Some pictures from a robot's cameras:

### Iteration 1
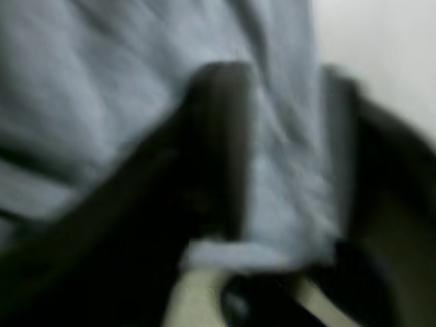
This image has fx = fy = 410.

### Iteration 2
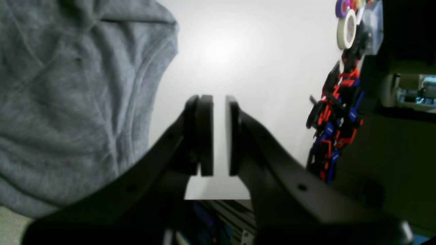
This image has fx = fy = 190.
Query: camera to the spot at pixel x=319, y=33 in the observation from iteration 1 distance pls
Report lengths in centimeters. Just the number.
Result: 26.1
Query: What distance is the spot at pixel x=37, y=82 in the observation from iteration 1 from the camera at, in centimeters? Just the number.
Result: 20.2
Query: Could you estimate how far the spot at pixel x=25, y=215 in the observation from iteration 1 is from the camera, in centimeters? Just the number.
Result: 21.3
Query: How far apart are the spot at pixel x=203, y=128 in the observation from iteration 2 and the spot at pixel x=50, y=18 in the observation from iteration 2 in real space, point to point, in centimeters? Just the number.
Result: 18.0
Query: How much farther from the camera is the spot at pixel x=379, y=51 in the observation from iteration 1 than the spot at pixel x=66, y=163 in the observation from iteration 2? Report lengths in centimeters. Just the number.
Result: 9.5
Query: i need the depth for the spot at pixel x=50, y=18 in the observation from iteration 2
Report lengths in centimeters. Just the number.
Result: 16.0
